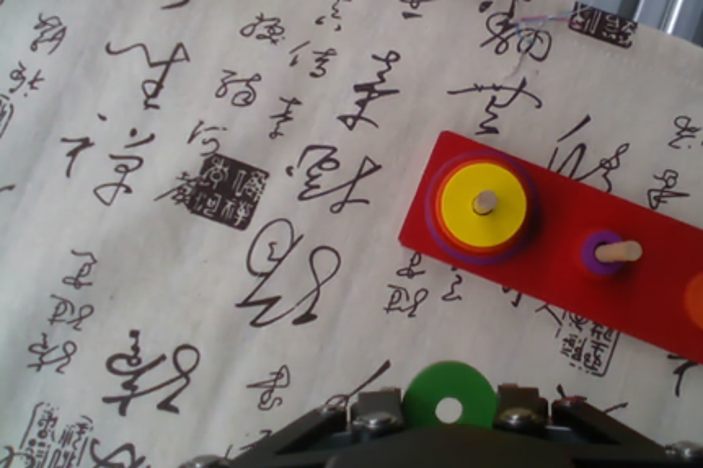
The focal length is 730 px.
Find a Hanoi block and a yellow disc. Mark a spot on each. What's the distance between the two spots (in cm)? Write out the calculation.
Hanoi block: at (519, 234), depth ≈ 31.8 cm
Yellow disc: at (483, 232), depth ≈ 31.4 cm
Gap across the image ≈ 1.6 cm
Depth gap = 31.8 - 31.4 = 0.4 cm
Distance = sqrt(gap across the image^2 + depth gap^2) = sqrt(1.6^2 + 0.4^2) = 1.6 cm
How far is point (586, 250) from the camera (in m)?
0.331
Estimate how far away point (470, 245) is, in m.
0.318
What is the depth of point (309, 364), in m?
0.343
